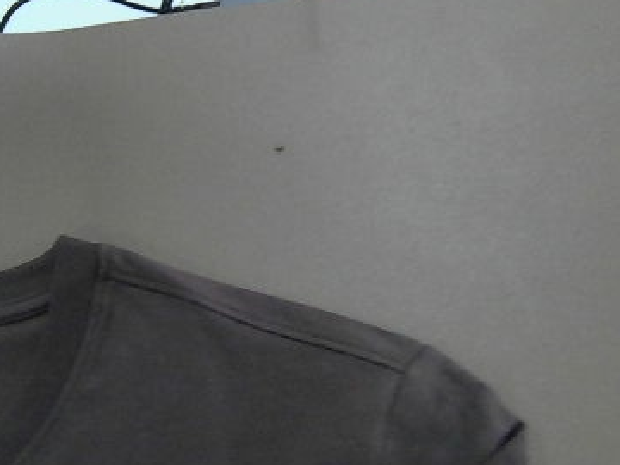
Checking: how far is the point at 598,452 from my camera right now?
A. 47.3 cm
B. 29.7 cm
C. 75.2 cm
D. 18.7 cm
B
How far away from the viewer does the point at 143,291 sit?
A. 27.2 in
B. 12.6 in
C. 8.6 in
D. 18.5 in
B
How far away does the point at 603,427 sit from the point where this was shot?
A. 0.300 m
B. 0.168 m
A
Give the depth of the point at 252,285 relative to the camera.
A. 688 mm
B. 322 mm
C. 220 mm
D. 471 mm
B
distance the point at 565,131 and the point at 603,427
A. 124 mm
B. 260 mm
A
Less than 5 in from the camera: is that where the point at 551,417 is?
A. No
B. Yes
A
